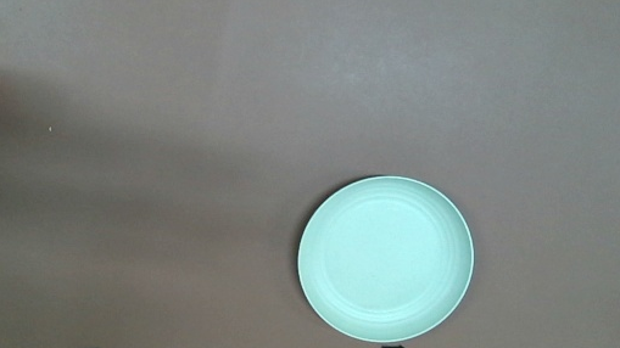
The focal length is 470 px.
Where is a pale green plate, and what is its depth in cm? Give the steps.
Pixel: (385, 256)
Opposite edges: (299, 259), (473, 259)
Apparent size = 473 - 299 = 174 px
Physical size ≈ 22.4 cm
Distance = focal length × physical size / apparent size = 470 × 22.4 / 174 = 60.5 cm
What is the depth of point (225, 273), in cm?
64.4
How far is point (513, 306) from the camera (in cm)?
63.5
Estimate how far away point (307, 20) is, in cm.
58.2
